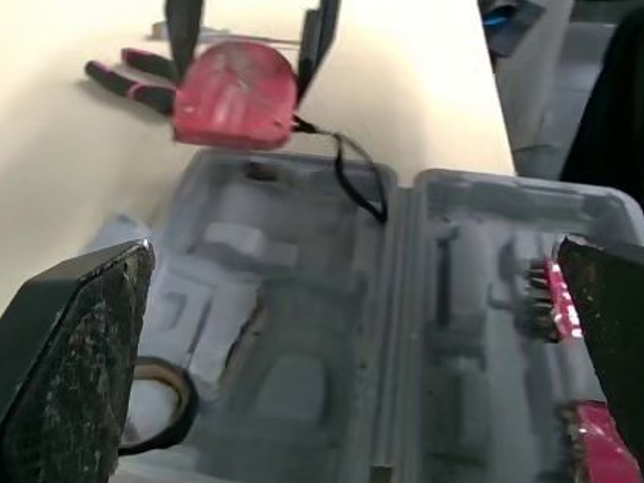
the tape measure at (235, 94) → point (284, 301) length (mm): 102
3D distance between point (308, 264) and point (235, 117) (mm): 78
the tape measure at (235, 94) distance to camera (mm): 286
